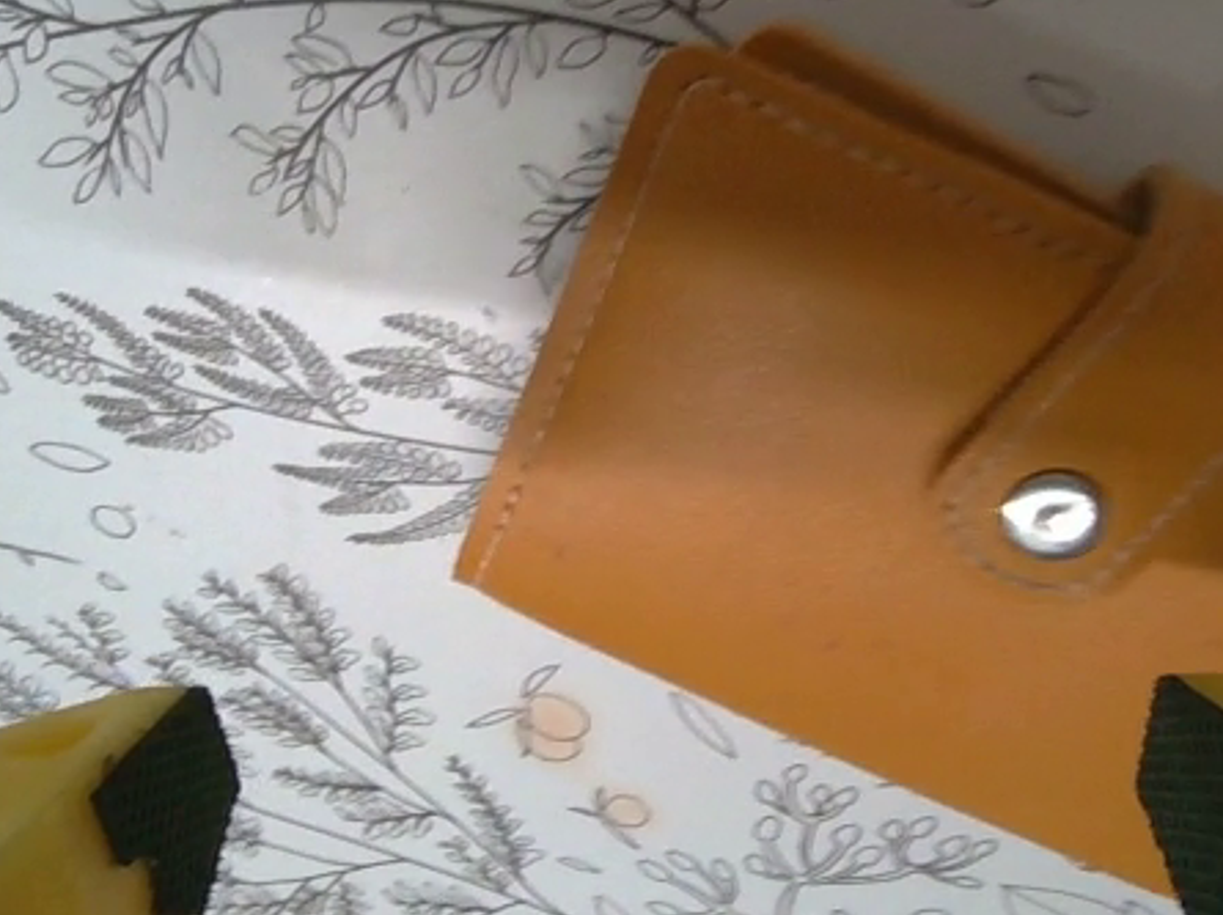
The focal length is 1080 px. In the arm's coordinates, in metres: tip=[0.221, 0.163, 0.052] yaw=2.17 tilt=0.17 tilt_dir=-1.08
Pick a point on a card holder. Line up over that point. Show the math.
Card holder: at (889, 432)
Where the gripper would land: (726, 540)
Gap right in the picture ≈ 0.017 m
Gap up in the picture ≈ 0.016 m
Picture right, in the arm's axes = (cos(yaw), sin(yaw)) = (cos(2.17), sin(2.17)) = (-0.564, 0.826)
Picture up, in the arm's axes = (-sin(yaw), cos(yaw)) = (-0.826, -0.564)
Move = gap right × picture right + gap up × picture up = 0.017 × (-0.564, 0.826) + 0.016 × (-0.826, -0.564) = (-0.023, 0.005) m
Goal = tip + move = (0.221, 0.163) + (-0.023, 0.005) = (0.198, 0.168) m
Length of the move = √((-0.023)² + 0.005²) = 0.024 m
Lined up before moving (within 0.02 m)? 0.024 ≥ 0.02, so no
